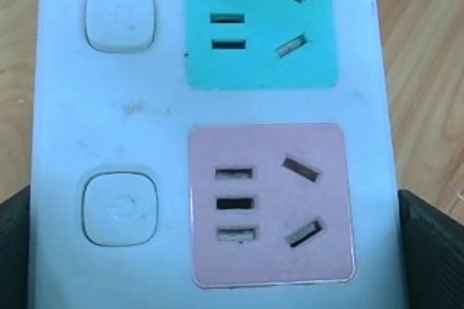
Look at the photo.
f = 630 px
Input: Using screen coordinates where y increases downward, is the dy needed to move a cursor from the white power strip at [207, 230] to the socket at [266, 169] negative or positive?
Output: negative
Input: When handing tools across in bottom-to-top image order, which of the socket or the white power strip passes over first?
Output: the white power strip
